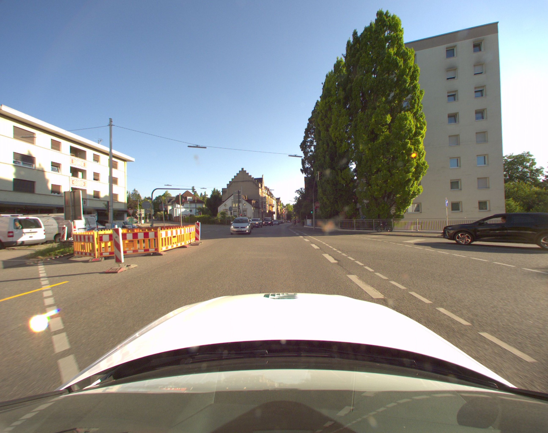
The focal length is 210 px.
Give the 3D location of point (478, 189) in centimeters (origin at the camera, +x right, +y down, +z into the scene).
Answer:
(2429, -311, 2482)

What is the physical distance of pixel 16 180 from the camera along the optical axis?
21.9 meters

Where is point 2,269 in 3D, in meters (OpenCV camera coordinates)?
(-9.89, 1.92, 7.37)

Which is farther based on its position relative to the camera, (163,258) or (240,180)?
(240,180)

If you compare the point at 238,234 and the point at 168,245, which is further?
the point at 238,234

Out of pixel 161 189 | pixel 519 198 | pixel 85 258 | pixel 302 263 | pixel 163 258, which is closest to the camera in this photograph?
pixel 302 263

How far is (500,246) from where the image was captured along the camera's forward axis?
9927mm

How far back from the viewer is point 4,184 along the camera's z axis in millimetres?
20857

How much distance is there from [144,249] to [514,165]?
8948cm

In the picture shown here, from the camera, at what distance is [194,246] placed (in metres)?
10.9

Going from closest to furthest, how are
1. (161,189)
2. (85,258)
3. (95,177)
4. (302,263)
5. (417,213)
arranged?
(302,263)
(85,258)
(161,189)
(417,213)
(95,177)

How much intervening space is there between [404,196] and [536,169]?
6927cm

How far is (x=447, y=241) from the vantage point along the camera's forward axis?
12093mm

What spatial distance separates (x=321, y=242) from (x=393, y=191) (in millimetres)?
12524

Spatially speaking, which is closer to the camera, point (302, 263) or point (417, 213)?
point (302, 263)

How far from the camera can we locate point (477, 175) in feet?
81.7

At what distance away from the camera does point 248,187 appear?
75.1 meters

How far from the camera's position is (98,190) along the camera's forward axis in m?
31.6

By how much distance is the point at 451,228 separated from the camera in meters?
11.2

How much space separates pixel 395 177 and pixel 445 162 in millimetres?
12770

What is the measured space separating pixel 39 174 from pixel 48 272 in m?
27.8

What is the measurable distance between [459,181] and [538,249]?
69.9ft

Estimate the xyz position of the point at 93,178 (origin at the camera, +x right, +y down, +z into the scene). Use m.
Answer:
(-27.84, -5.53, 31.00)
